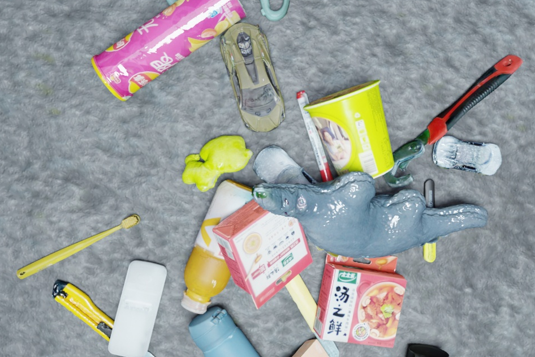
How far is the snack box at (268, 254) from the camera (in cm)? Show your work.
Edge pixels: (232, 213), (290, 281)
Actual span ≈ 12.2 cm
Span in the image = sqrt((290 - 232)^2 + (281 - 213)^2) = 89 px
Focal length ≈ 520 px
Depth = focal length * actual span / span in the image = 520 * 12.2 / 89 = 71.3 cm
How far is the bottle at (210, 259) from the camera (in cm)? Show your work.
Edge pixels: (240, 183), (193, 312)
Actual span ≈ 19.4 cm
Span in the image = sqrt((240 - 193)^2 + (312 - 183)^2) = 137 px
Depth = focal length * actual span / span in the image = 520 * 19.4 / 137 = 73.6 cm
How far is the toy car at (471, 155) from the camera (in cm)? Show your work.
Edge pixels: (432, 149), (501, 161)
Actual span ≈ 10.5 cm
Span in the image = sqrt((501 - 432)^2 + (161 - 149)^2) = 70 px
Depth = focal length * actual span / span in the image = 520 * 10.5 / 70 = 78.0 cm
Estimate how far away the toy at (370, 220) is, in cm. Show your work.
Edge pixels: (262, 208), (484, 209)
Actual span ≈ 30.3 cm
Span in the image = sqrt((484 - 262)^2 + (209 - 208)^2) = 222 px
Depth = focal length * actual span / span in the image = 520 * 30.3 / 222 = 71.0 cm
